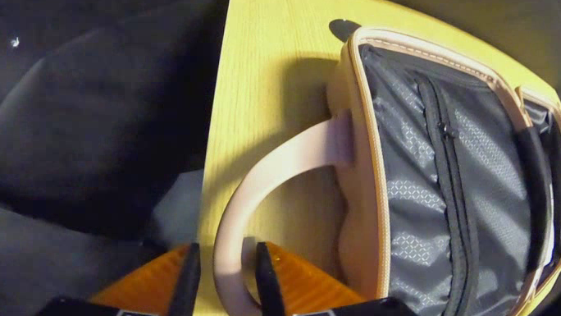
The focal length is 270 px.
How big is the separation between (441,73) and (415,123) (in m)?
0.09

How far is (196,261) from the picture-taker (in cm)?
12.2

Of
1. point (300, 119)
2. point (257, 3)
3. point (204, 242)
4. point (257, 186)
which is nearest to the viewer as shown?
point (257, 186)

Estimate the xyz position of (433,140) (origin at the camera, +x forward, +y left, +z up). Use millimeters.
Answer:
(175, -116, 11)

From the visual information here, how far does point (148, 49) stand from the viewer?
0.28 meters

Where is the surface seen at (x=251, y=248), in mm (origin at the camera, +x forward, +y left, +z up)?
(164, 17, -67)

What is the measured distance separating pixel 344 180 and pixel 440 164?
0.249 ft

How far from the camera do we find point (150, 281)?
0.09m

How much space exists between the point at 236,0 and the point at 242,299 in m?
0.34

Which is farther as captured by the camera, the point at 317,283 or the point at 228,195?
the point at 228,195

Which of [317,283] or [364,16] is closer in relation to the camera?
[317,283]

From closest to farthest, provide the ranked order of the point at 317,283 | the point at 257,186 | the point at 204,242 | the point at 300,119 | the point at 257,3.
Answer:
the point at 317,283, the point at 257,186, the point at 204,242, the point at 300,119, the point at 257,3

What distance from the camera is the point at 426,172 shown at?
16.7 cm

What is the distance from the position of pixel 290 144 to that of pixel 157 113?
197mm

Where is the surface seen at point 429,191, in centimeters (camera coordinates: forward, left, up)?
(15.6, -10.0, -2.7)

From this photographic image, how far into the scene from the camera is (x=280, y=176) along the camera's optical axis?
14.8 centimetres

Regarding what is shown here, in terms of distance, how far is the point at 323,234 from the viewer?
183 millimetres

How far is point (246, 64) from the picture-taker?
0.24 m

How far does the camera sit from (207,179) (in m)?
0.19

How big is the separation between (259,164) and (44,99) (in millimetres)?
296

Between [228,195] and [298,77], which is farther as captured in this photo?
[298,77]

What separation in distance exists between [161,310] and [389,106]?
7.25 inches

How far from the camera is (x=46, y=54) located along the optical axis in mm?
204
